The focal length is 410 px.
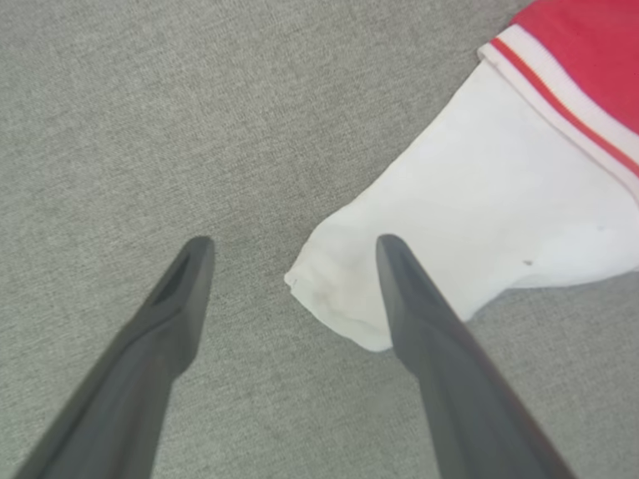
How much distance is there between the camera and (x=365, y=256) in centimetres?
16.4

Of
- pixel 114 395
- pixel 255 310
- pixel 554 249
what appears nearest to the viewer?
pixel 114 395

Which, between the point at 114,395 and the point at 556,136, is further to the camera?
the point at 556,136

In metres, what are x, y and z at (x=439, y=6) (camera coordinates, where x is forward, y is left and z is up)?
(0.174, -0.053, 0.103)

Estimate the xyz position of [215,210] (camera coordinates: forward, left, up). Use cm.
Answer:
(17.0, 4.4, 1.2)

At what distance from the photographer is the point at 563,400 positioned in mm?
176

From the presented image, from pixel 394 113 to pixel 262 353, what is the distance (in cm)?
11.5

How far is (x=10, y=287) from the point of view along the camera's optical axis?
17.0 centimetres

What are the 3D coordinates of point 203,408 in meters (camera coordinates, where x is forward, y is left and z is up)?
(0.170, 0.048, -0.070)

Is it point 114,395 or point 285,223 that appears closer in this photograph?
point 114,395

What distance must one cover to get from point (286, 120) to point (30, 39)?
127mm

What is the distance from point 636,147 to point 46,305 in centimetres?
24.4

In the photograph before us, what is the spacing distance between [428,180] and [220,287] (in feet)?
0.315

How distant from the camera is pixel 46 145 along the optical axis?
6.81 inches

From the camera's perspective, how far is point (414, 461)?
0.175 m

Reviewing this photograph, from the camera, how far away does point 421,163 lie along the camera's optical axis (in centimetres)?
16.8

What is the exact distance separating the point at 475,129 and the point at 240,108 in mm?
99

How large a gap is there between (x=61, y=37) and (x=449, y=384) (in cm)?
21.2

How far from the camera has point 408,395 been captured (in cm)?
17.3

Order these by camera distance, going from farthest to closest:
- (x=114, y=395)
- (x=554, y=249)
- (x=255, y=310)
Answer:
(x=255, y=310) → (x=554, y=249) → (x=114, y=395)

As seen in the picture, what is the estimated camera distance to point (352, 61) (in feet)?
0.567

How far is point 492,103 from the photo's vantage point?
16.5cm
